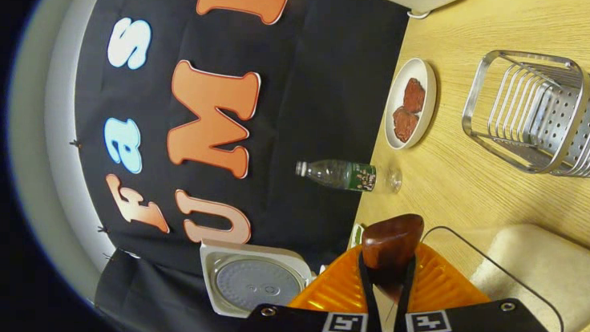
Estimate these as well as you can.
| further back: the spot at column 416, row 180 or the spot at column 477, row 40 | spot at column 416, row 180 |
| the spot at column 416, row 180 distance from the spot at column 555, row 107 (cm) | 32.1 |
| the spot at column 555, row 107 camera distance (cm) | 12.9 |
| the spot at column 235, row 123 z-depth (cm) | 78.3 |
